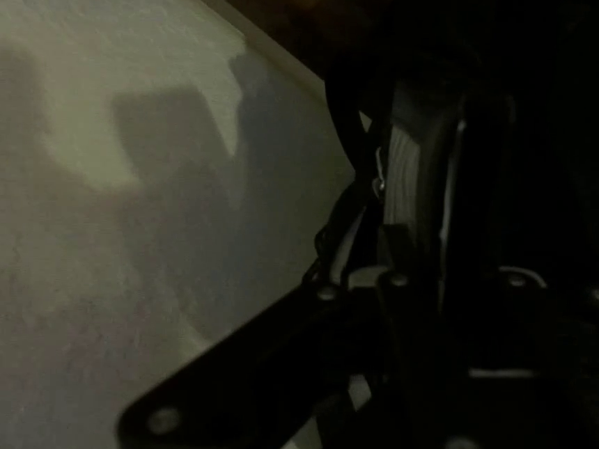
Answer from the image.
In the actual world, the point at [260, 200] is how far from the point at [172, 196] (meters)?

0.076 m

What's the extra depth of the point at [172, 196] beyond the point at [10, 239] (meters)?

0.060 m

camera to the point at [399, 225] longer than camera to the point at [235, 81]?

no

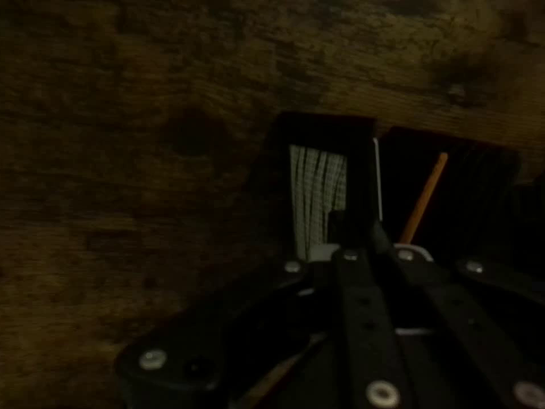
In the actual world, the point at [70, 282] is how far from the point at [20, 261] (meters)?

0.026 m

What's the extra depth of the point at [455, 78] beyond the point at [20, 261] (meters)?

0.039 m

camera to the point at [372, 333] longer than camera to the point at [264, 228]?

no

